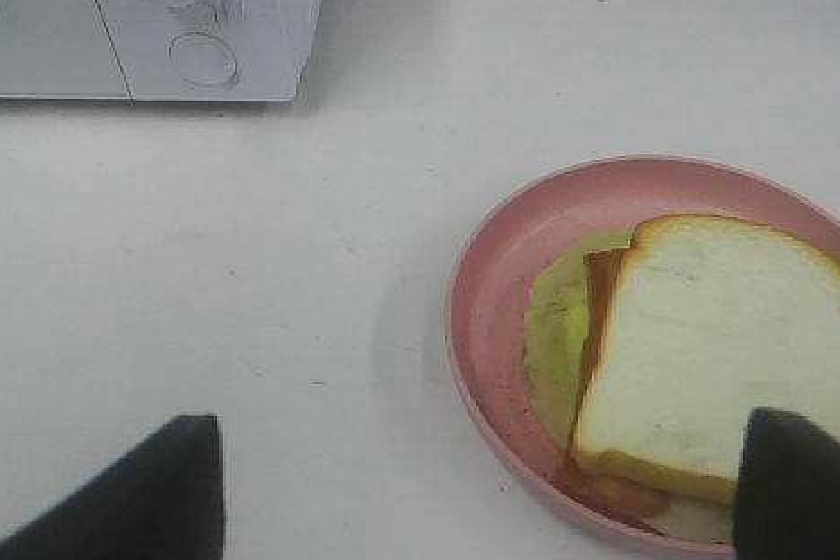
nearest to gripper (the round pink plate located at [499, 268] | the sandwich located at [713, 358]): sandwich
